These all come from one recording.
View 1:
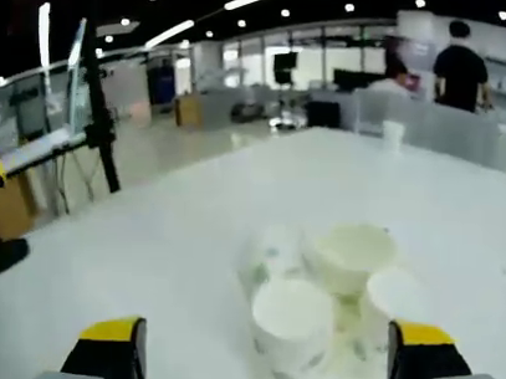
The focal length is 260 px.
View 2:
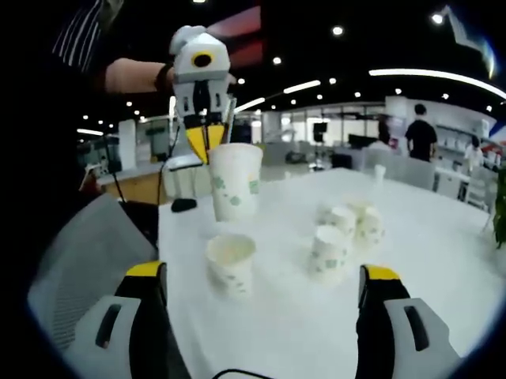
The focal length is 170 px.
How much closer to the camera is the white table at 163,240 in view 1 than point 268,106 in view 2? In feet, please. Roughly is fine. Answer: 17 feet
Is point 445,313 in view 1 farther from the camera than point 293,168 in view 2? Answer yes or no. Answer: no
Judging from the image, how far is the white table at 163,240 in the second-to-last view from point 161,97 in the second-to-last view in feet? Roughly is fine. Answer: roughly 18 feet
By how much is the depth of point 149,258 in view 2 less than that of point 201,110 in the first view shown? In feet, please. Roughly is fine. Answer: 14 feet
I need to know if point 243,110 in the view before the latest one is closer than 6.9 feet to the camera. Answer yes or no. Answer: no
